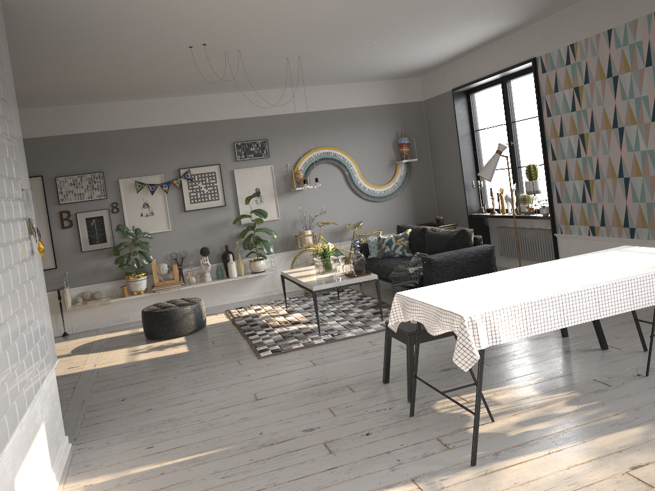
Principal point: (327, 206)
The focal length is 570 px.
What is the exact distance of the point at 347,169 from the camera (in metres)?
8.66

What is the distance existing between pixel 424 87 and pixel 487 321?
6.65 metres

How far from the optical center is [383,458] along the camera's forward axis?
122 inches

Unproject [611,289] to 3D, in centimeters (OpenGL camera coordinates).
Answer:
(155, -45, -309)

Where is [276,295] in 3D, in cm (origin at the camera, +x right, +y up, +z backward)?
(-74, -129, -828)

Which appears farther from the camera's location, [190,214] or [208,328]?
[190,214]

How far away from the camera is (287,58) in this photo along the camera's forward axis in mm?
6435

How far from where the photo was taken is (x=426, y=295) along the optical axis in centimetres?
339

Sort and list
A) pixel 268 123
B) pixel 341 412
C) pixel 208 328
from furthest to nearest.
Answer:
pixel 268 123
pixel 208 328
pixel 341 412

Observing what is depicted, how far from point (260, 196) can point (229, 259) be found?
1017 mm

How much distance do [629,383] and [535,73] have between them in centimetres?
390

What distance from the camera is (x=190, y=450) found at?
11.5ft

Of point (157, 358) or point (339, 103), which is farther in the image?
point (339, 103)

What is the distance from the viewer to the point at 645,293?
3.16 meters

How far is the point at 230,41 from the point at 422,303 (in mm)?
3428

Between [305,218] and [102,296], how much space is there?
301 centimetres

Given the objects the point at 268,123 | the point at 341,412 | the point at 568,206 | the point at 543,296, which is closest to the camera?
the point at 543,296

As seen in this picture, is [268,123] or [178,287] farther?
[268,123]

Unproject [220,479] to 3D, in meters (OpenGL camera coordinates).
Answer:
(-0.59, -1.49, -3.09)

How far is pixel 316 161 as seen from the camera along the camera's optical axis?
850 centimetres

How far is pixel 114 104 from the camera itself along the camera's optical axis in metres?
7.68

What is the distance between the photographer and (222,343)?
5946 mm

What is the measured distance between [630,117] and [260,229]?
15.7ft
